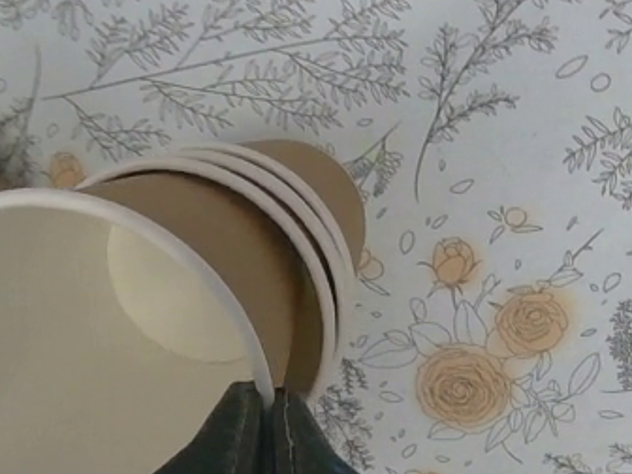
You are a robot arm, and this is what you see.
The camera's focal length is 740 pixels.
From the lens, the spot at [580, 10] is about 0.265 m away.
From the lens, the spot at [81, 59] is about 0.312 m away.
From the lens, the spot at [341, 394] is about 0.327 m away.
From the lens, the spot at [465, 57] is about 0.277 m away.
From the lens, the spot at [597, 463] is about 0.308 m away.
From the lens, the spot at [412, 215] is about 0.298 m away.
